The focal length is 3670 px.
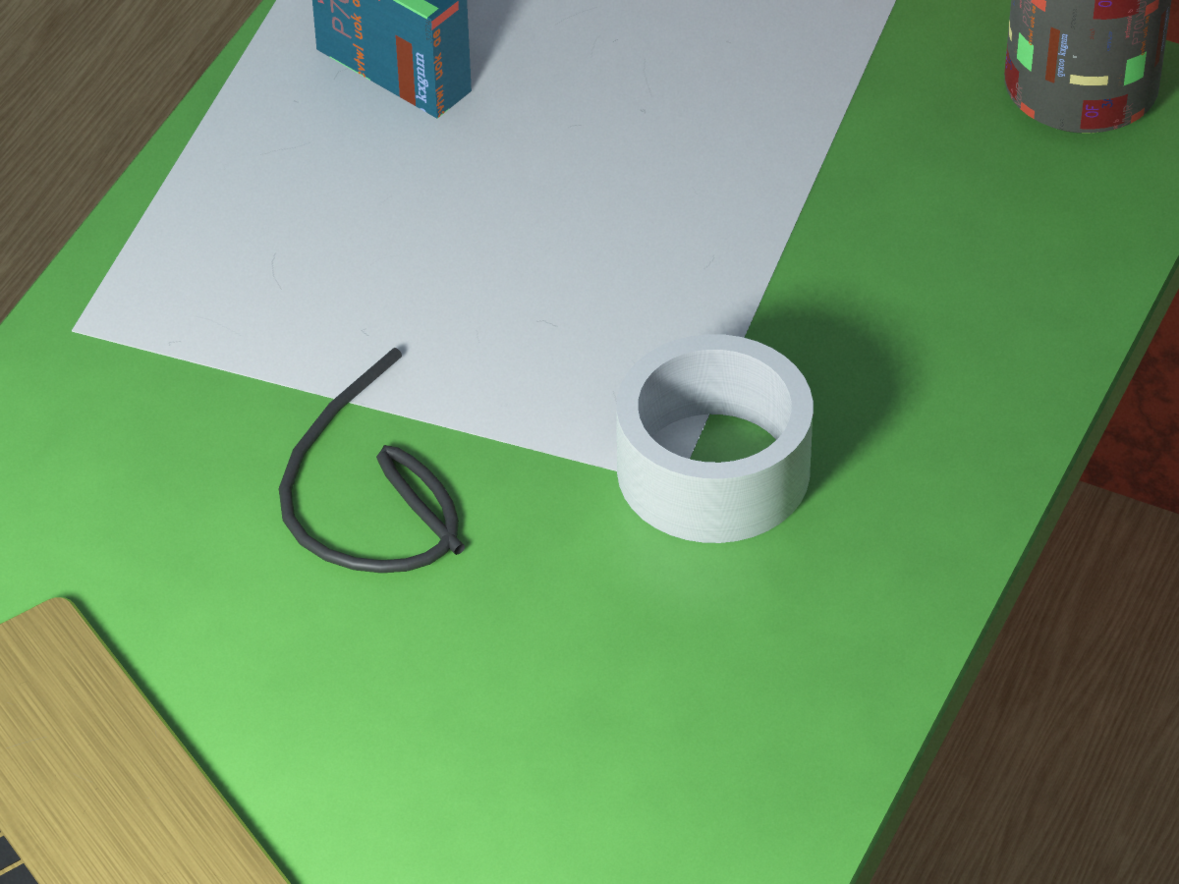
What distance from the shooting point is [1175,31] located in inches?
98.88

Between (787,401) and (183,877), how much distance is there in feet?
1.280

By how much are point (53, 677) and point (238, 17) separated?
1.581m

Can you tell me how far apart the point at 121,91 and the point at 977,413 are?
4.845ft

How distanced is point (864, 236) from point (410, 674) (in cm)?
37.7

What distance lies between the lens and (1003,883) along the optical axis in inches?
103.07

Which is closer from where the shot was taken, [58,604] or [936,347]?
[58,604]

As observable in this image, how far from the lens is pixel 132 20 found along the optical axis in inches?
128.01

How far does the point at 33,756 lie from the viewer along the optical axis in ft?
5.638

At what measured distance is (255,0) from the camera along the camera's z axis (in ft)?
10.719

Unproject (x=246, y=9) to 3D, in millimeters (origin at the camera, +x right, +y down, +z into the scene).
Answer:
(-305, -385, 3259)

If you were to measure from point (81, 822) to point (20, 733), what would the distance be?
0.062 meters

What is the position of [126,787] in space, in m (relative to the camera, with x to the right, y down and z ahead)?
(-0.215, 0.161, 1.706)

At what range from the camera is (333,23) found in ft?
6.676

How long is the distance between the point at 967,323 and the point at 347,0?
1.275 ft

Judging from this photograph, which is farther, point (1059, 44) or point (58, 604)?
point (1059, 44)

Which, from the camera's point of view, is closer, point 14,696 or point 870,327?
point 14,696

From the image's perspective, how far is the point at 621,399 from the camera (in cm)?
181.6

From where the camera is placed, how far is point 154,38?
3234 millimetres

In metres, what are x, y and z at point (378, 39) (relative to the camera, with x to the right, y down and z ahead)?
(-0.116, -0.221, 2.015)

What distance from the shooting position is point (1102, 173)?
1990mm
